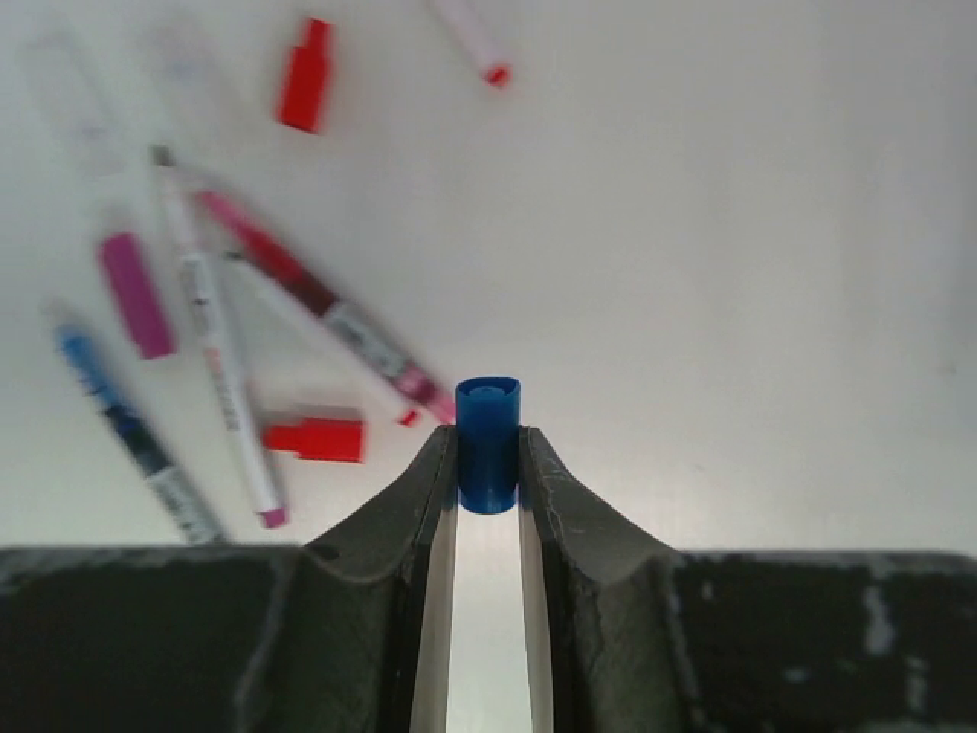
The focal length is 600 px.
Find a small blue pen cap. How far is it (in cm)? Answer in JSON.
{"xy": [486, 400], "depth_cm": 13.5}
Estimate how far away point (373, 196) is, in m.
0.208
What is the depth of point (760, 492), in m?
0.246
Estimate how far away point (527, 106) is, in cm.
21.1
